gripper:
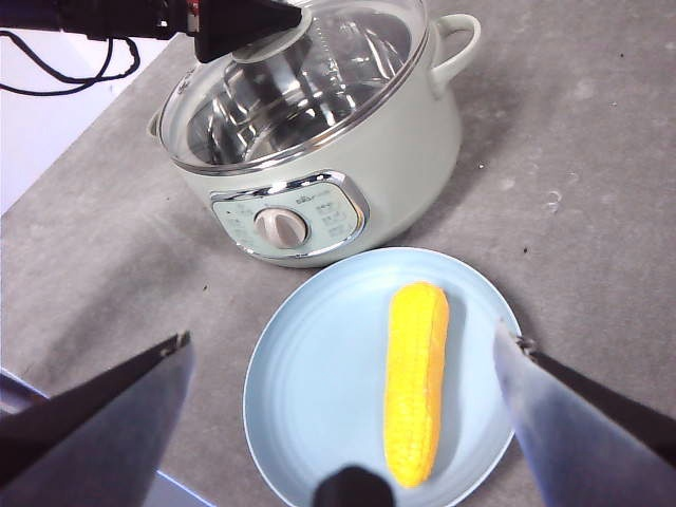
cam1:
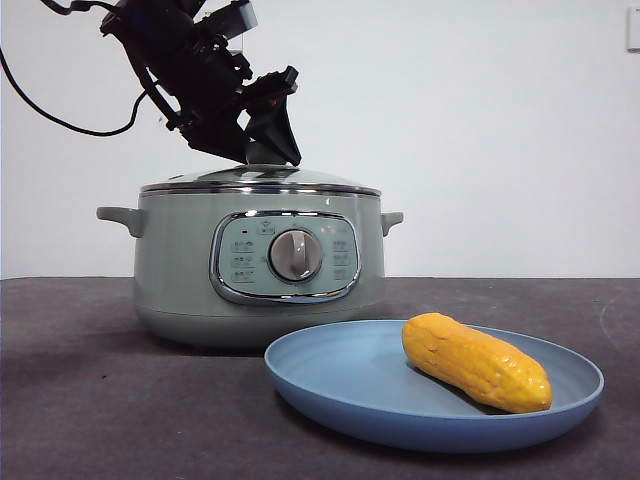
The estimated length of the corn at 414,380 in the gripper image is thirteen centimetres.
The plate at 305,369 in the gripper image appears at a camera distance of thirty-seven centimetres.
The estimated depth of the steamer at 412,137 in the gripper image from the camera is thirty-five centimetres.
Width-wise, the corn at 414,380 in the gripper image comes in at four centimetres.
